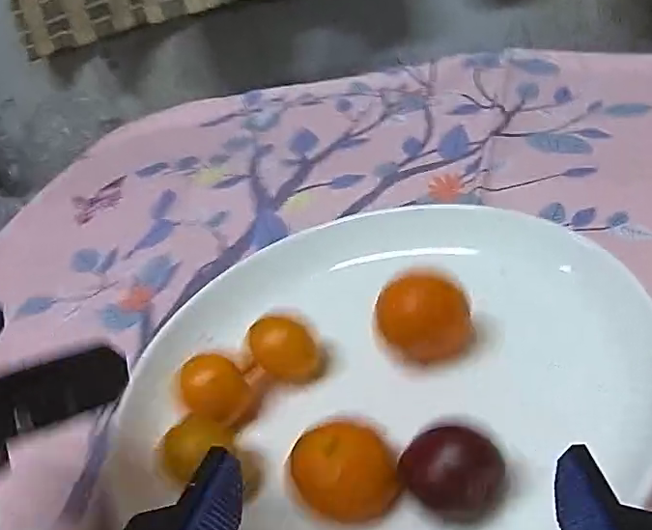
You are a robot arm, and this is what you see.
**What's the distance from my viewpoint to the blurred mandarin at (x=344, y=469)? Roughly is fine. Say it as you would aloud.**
eight inches

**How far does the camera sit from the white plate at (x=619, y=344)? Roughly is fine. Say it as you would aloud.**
nine inches

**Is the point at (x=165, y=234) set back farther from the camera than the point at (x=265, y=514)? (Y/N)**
Y

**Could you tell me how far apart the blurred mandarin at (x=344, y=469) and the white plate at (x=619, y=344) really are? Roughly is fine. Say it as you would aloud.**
five inches

